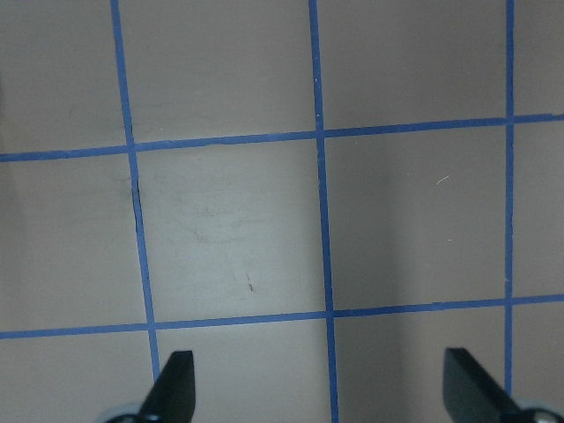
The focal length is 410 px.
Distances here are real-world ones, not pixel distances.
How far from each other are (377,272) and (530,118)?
0.275 m

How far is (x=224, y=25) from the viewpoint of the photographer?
498mm

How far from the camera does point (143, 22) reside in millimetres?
497

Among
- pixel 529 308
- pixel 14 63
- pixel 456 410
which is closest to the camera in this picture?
pixel 456 410

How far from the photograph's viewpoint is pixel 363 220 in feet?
1.739

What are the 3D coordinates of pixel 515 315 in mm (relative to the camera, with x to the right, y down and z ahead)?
(308, 141, 547)

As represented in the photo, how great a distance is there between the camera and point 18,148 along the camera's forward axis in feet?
1.690

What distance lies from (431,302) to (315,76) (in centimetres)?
33.2

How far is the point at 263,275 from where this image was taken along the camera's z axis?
1.768ft

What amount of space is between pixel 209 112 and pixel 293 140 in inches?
4.36

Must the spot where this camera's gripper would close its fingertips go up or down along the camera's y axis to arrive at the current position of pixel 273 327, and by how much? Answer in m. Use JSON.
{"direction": "down", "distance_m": 0.098}

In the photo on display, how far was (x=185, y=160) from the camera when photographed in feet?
1.703

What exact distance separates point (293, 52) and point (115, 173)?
27.2cm

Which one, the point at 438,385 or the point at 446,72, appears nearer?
the point at 446,72

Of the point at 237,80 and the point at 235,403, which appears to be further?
the point at 235,403

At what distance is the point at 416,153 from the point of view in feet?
1.703

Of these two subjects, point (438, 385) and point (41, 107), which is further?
point (438, 385)

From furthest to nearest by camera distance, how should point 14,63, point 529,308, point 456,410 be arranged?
point 529,308 → point 14,63 → point 456,410

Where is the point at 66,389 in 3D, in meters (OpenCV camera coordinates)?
(-0.301, 0.245, 0.558)

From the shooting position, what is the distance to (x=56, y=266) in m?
0.535

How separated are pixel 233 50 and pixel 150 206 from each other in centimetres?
22.3

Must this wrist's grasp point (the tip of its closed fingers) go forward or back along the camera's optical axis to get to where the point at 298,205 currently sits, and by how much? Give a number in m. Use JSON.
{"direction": "forward", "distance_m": 0.367}

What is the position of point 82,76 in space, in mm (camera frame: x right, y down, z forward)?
(-252, -167, 504)

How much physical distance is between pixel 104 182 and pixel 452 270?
0.467 m

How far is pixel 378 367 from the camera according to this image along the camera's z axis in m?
0.556

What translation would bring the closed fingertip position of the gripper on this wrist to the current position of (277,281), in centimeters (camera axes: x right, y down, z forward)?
(-2.3, 3.5, 38.0)

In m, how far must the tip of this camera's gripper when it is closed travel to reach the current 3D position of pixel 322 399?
0.451
